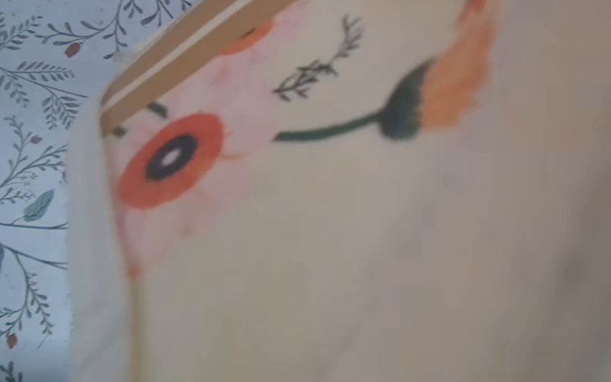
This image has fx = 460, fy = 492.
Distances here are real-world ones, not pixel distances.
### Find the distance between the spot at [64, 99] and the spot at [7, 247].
0.094 m

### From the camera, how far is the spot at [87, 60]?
0.343 m

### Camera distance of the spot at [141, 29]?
0.342 m

